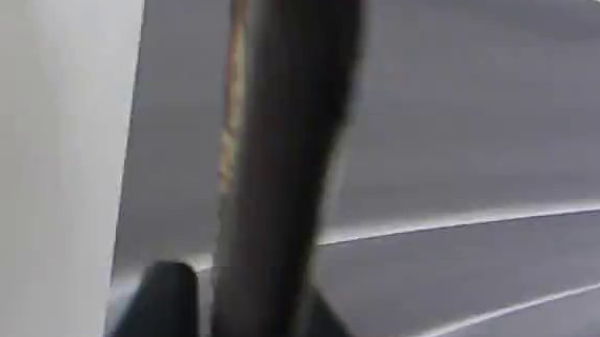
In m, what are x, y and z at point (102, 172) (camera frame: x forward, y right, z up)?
(0.634, -0.133, -0.003)

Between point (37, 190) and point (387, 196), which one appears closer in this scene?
point (37, 190)

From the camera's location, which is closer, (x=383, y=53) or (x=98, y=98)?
(x=98, y=98)

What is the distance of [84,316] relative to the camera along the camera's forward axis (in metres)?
0.697

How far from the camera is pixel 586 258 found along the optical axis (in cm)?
153.6

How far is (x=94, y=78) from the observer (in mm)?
558

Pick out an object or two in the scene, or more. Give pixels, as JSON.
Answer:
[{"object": "dark guard", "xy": [291, 95]}]

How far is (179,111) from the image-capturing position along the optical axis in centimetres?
149.2

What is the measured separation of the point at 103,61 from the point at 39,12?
11.4 cm

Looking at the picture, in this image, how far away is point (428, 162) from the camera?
1.498 meters

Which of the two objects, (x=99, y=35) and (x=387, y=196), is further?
(x=387, y=196)

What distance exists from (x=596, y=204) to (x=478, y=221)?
0.172 meters

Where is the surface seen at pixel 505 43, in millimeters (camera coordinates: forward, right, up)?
(1399, 295, 181)

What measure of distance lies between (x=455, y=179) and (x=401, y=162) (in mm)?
85

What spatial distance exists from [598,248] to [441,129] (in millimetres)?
304

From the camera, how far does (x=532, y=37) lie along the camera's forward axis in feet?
4.559

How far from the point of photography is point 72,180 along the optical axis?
22.62 inches

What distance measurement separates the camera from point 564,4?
136.1cm
